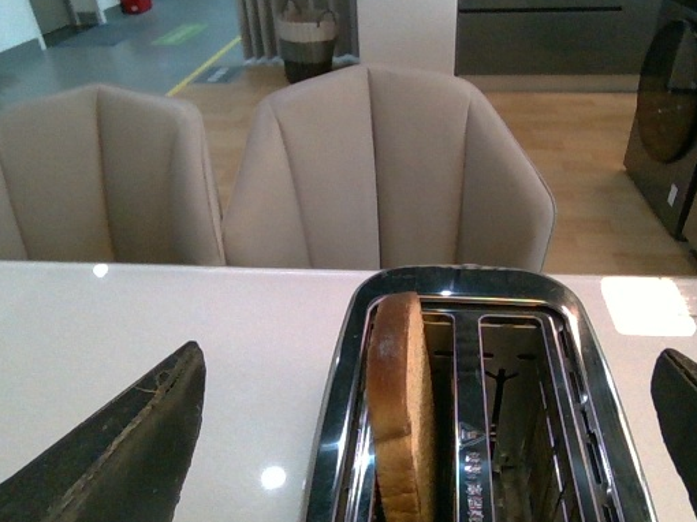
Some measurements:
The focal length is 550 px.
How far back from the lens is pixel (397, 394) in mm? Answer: roughly 238 mm
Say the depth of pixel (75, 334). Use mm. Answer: roughly 649 mm
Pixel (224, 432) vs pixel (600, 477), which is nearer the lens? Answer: pixel (600, 477)
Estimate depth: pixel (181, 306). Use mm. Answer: roughly 681 mm
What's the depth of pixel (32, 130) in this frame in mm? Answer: roughly 841 mm
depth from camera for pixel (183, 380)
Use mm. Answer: roughly 91 mm
